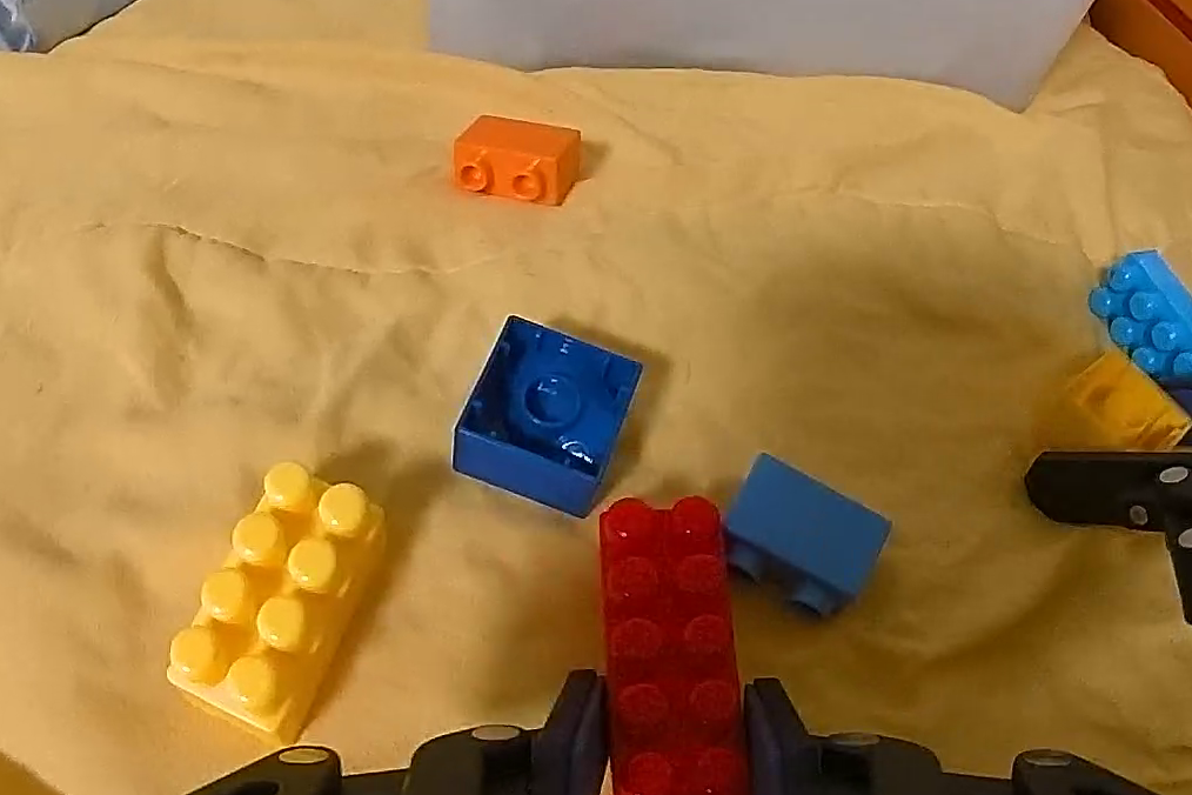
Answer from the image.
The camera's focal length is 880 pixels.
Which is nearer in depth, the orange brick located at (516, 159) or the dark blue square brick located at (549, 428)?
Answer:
the dark blue square brick
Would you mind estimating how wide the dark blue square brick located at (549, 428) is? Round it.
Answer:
0.03 metres
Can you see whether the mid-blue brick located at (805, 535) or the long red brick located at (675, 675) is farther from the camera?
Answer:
the mid-blue brick
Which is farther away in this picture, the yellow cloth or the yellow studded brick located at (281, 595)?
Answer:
the yellow cloth
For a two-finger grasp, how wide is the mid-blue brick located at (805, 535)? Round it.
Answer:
0.03 metres
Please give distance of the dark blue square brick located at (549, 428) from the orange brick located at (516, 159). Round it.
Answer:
0.09 metres
